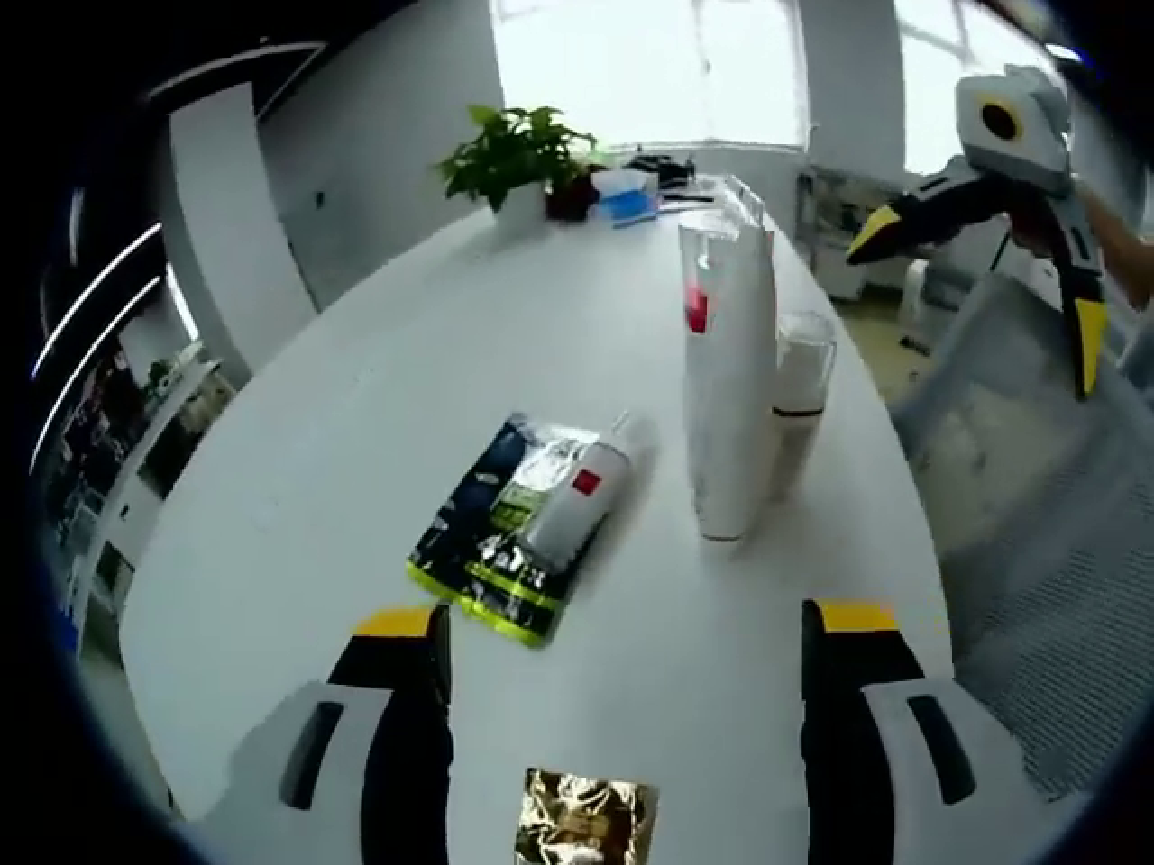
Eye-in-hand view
<question>Would an on-camera flash light the potted plant less strongly than the small white bottle at x=583, y=500?
A: no
B: yes</question>
<answer>B</answer>
<question>Rejecting the object shown higher in the frame, which of the small white bottle at x=583, y=500 or the potted plant would be chosen?
A: the small white bottle
B: the potted plant</question>
<answer>A</answer>
<question>Moving at the same steady speed straight from the camera, which could the gripper reach first, the potted plant or the small white bottle at x=583, y=500?
A: the potted plant
B: the small white bottle</question>
<answer>B</answer>
